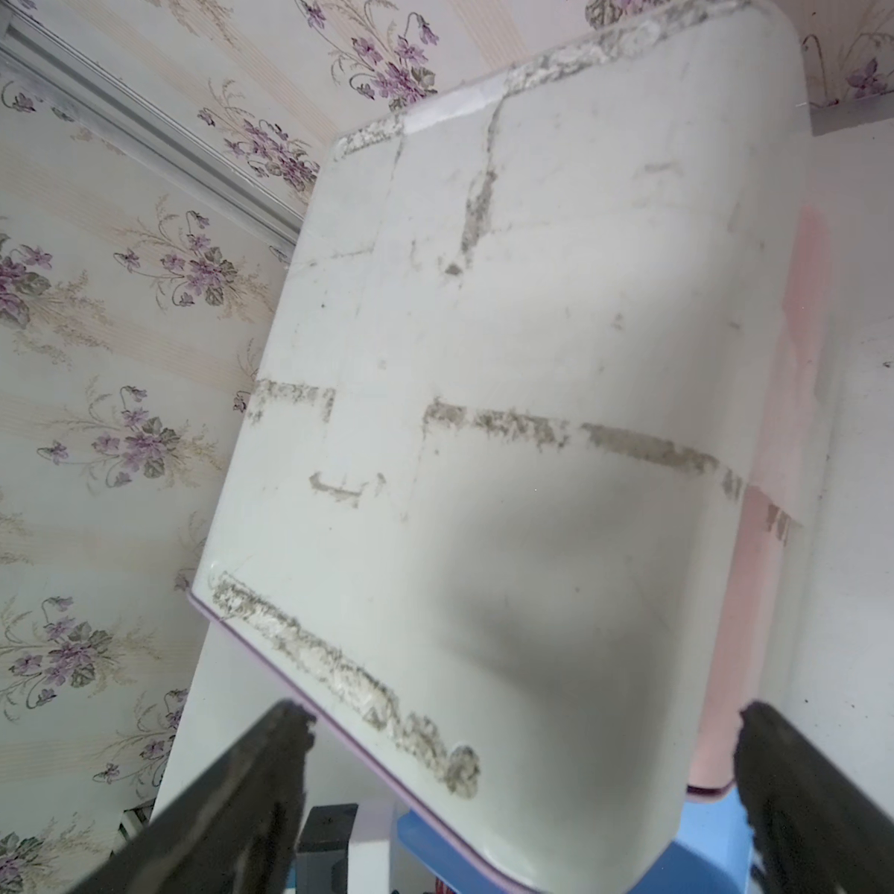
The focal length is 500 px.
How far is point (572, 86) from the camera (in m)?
0.14
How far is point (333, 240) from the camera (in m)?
0.20
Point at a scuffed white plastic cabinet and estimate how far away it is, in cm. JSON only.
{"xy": [487, 347], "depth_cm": 13.3}
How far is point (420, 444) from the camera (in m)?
0.14
